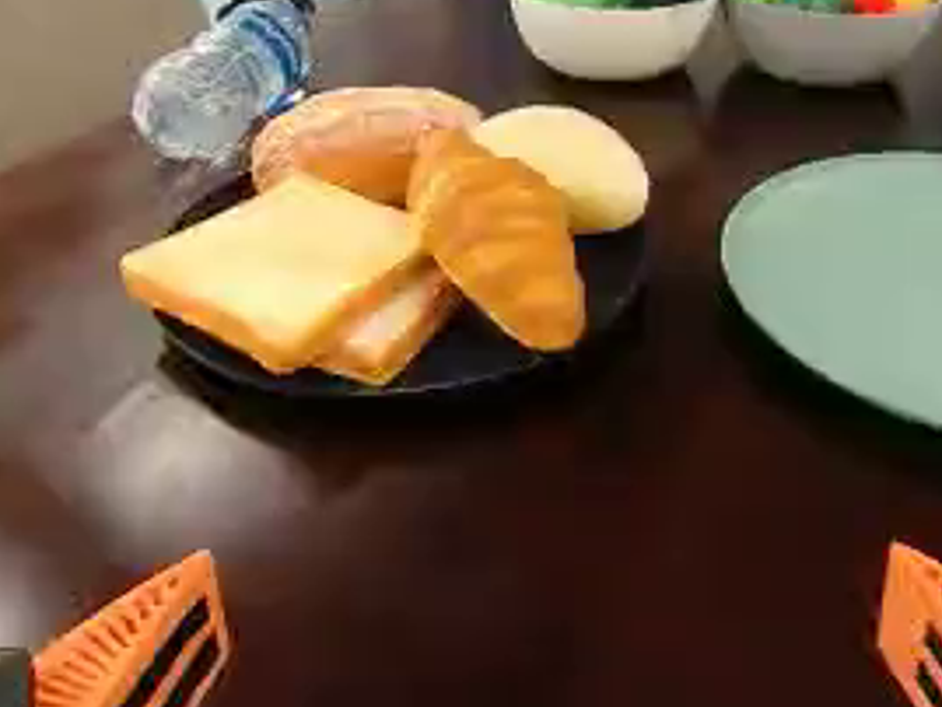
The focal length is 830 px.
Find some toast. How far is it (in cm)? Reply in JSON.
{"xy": [278, 264], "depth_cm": 37.5}
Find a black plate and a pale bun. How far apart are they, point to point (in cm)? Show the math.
Black plate: pixel (618, 288), depth ≈ 41.5 cm
Pale bun: pixel (579, 162), depth ≈ 43.5 cm
Difference in the image plane ≈ 7.0 cm
Depth difference = 43.5 − 41.5 = 2.0 cm
Total distance = √(difference in the image plane² + depth difference²) = √(7.0² + 2.0²) = 7.3 cm
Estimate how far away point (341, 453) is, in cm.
34.0
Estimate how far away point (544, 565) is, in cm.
29.6
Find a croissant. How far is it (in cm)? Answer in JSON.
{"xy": [506, 243], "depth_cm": 35.5}
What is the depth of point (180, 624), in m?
0.16
